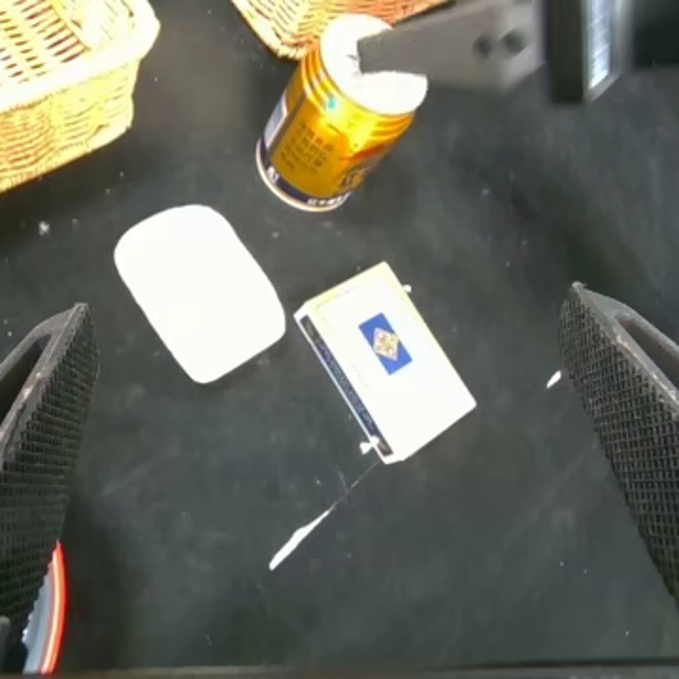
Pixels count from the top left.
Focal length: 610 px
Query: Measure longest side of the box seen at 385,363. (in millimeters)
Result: 94
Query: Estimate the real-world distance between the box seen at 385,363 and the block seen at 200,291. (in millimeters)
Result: 105
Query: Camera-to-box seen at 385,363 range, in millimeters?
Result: 324
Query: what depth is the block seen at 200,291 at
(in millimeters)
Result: 301
